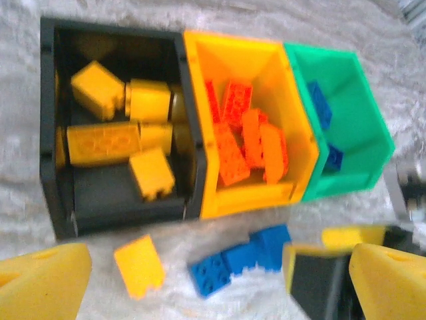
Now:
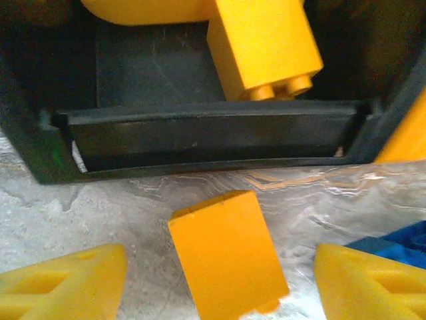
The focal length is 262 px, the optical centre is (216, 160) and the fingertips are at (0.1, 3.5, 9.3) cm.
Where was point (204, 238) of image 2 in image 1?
[128, 259]
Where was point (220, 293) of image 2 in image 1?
[137, 282]
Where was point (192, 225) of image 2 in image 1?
[123, 254]
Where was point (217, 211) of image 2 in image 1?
[134, 247]
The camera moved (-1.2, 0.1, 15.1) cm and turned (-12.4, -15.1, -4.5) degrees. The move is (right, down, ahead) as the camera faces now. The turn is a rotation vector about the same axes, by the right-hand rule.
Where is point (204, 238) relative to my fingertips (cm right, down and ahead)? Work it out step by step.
Same point in image 1: (128, 259)
Lens distortion: small
Corrected for the turn = (128, 259) rotated by (12.4, 15.1, 4.5) degrees = (198, 191)
Shift in y = 191 − 238 = -47 px
Pixels from centre = 191 − 160 = 31 px
Depth = (focal length × move down − pixels from centre × move ahead) ÷ shift = (262 × 0.1 − 31 × 15.1) ÷ (-47) = (26.2 − 468.1) ÷ (-47) = -441.9 ÷ (-47) = 9.4 cm
Right of the camera = (x − centre x) × depth ÷ focal length = (204 − 216) × 9.4 ÷ 262 = -0.4 cm
Down from the camera = (y − centre y) × depth ÷ focal length = (238 − 160) × 9.4 ÷ 262 = 2.8 cm
From the fingertips = (right, down, depth) − fingertips = (-0.4, 2.8, 9.4) − (0.1, 3.5, 9.3) = (-0.5, -0.7, 0.1) cm
Is that point where the fingertips would close? yes
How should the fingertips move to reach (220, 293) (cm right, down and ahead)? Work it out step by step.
Same point in image 1: (137, 282)
Lens distortion: small
Corrected for the turn = (137, 282) rotated by (12.4, 15.1, 4.5) degrees = (205, 211)
Shift in y = 211 − 293 = -82 px
Pixels from centre = 211 − 160 = 51 px
Depth = (focal length × move down − pixels from centre × move ahead) ÷ shift = (262 × 0.1 − 51 × 15.1) ÷ (-82) = (26.2 − 770.1) ÷ (-82) = -743.9 ÷ (-82) = 9.1 cm
Right of the camera = (x − centre x) × depth ÷ focal length = (220 − 216) × 9.1 ÷ 262 = 0.1 cm
Down from the camera = (y − centre y) × depth ÷ focal length = (293 − 160) × 9.1 ÷ 262 = 4.6 cm
From the fingertips = (right, down, depth) − fingertips = (0.1, 4.6, 9.1) − (0.1, 3.5, 9.3) = (0.0, 1.1, -0.2) cm
Is that point where the fingertips would close? yes
